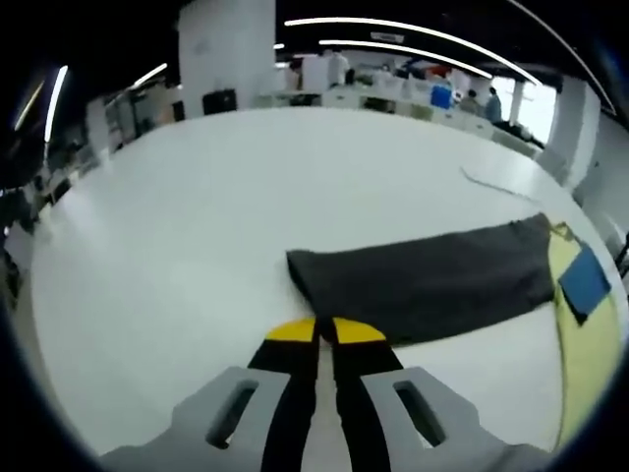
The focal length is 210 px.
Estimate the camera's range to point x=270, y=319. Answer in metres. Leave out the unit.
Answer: 0.151
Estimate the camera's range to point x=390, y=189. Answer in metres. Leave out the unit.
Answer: 0.291
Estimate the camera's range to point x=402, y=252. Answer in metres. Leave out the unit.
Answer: 0.179
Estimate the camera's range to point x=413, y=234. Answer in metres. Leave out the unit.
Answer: 0.219
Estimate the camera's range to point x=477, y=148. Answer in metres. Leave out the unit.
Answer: 0.513
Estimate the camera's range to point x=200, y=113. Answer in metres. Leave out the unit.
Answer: 2.022
